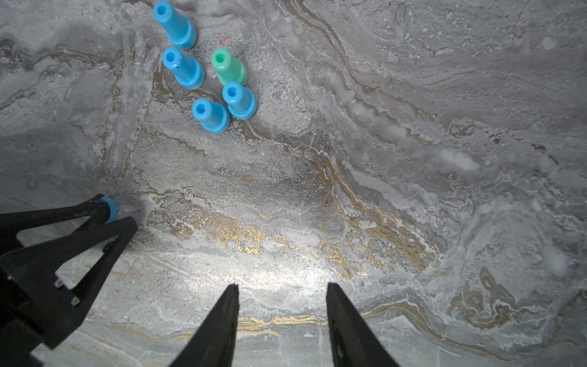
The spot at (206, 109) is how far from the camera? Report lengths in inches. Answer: 6.6 in.
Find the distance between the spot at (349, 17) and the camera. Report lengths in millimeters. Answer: 191 mm.
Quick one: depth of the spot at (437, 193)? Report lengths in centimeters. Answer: 18.5 cm.
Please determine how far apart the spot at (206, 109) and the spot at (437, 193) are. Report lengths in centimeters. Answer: 21.2 cm.
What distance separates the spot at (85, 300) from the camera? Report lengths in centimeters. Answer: 15.0 cm.
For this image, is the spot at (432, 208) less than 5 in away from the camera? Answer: No.
